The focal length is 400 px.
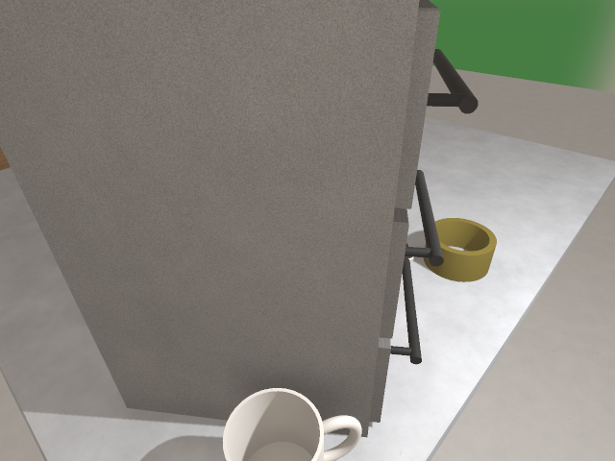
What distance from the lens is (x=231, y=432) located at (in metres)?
0.316

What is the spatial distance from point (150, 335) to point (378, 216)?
0.226 m

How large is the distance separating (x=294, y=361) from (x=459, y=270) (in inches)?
12.53

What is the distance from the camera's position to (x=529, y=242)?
2.098 ft

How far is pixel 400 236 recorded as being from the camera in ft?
0.863

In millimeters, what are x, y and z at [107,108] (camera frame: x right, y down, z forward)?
(-115, -70, 228)

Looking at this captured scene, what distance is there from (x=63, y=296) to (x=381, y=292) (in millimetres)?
487

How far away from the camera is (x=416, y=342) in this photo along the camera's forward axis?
392mm

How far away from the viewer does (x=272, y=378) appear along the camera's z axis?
1.158 feet

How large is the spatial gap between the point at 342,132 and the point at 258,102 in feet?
0.159

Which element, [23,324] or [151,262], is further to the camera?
[23,324]

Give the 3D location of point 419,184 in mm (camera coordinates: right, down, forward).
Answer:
(114, -47, 407)

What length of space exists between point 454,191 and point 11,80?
0.720 meters

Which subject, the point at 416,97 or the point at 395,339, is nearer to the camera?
the point at 416,97

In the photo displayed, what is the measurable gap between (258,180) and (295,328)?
131mm

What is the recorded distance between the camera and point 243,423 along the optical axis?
0.336m

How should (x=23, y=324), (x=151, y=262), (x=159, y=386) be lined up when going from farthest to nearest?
1. (x=23, y=324)
2. (x=159, y=386)
3. (x=151, y=262)

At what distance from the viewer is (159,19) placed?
19.7 centimetres

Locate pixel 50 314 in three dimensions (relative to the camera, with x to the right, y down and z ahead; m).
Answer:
(-0.343, 0.112, 0.530)

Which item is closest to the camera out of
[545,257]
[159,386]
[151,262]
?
[151,262]

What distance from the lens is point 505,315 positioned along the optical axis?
0.511m

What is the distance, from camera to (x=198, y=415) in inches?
15.95

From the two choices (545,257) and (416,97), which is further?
(545,257)
